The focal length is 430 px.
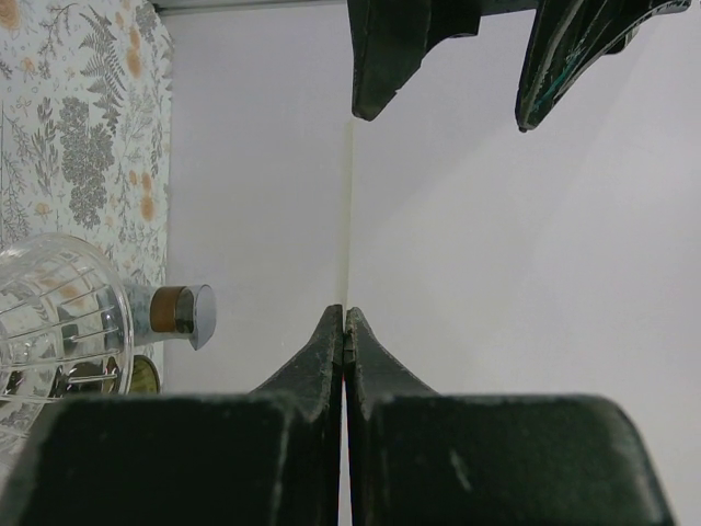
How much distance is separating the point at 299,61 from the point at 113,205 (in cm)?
40.6

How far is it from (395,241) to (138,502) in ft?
2.27

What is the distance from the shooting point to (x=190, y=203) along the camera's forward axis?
0.73m

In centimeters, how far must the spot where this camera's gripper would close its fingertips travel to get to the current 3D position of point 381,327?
55.7

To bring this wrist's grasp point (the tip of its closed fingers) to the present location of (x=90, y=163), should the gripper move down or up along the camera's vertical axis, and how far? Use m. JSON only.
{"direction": "up", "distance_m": 0.142}

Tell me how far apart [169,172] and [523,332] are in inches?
25.59

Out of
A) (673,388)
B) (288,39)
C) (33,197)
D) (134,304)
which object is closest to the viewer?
(33,197)

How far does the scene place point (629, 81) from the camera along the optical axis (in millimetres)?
725

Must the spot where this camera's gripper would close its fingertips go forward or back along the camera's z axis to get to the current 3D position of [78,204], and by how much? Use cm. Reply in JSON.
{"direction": "forward", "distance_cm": 35.1}

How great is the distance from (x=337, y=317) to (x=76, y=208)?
0.49m

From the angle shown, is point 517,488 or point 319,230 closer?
point 517,488

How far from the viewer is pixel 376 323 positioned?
2.290 ft

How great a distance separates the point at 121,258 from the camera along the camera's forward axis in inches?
22.99

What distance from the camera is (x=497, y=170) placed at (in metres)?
0.72

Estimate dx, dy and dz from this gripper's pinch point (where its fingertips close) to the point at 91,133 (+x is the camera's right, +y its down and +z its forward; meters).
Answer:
(-0.318, -0.181, 0.379)

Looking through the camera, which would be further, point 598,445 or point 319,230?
point 319,230

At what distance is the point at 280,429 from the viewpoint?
0.03 m

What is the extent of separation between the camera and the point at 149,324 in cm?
51.4

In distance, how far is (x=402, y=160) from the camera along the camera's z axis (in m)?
0.73

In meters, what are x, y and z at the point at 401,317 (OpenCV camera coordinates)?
(0.086, 0.085, 0.697)

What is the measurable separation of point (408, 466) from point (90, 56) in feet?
2.16

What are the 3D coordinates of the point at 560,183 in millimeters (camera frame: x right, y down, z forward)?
(353, -135, 711)

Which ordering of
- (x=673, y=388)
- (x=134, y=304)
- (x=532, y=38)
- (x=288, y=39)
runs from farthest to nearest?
1. (x=288, y=39)
2. (x=673, y=388)
3. (x=134, y=304)
4. (x=532, y=38)

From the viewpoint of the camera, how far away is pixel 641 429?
66.5 centimetres

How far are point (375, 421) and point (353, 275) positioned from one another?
67.0 centimetres

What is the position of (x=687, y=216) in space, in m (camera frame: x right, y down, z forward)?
(0.555, -0.079, 0.695)

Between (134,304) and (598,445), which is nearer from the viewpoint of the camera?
(598,445)
